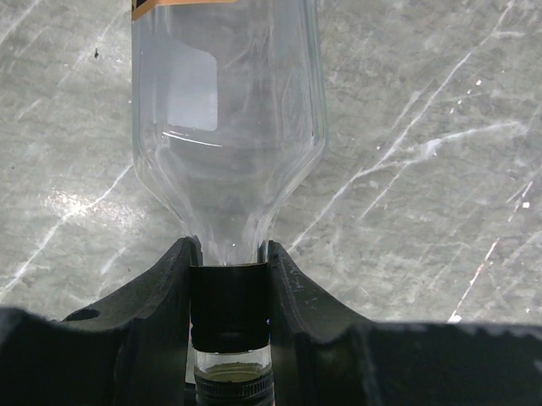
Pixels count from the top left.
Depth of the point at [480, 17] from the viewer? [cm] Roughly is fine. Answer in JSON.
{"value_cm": 28}
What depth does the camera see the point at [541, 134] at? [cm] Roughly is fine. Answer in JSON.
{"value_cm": 33}
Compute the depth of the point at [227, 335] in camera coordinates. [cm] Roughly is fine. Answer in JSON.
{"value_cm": 12}
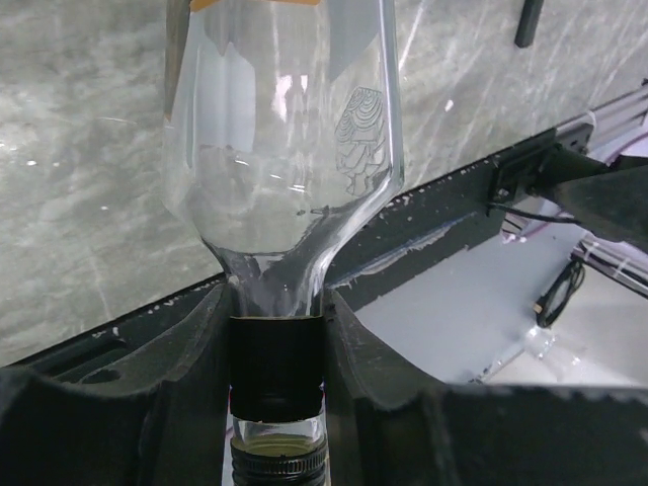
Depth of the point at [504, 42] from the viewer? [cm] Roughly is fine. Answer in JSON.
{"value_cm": 40}
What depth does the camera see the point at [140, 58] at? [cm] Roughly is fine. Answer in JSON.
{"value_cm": 22}
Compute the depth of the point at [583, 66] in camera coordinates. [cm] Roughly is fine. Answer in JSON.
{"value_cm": 51}
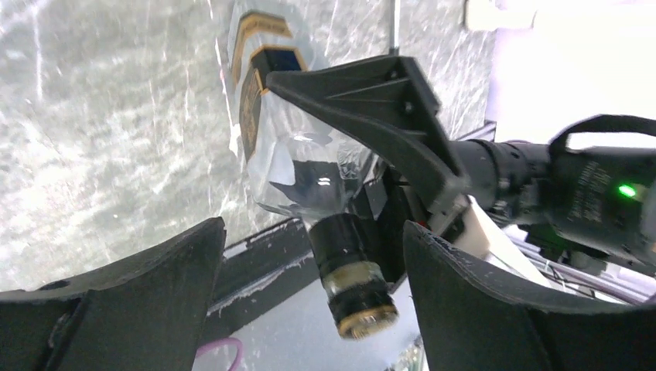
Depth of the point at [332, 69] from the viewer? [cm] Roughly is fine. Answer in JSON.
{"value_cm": 19}
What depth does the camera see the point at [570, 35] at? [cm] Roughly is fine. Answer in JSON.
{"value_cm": 62}
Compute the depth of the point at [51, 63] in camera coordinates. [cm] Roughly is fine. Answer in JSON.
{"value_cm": 24}
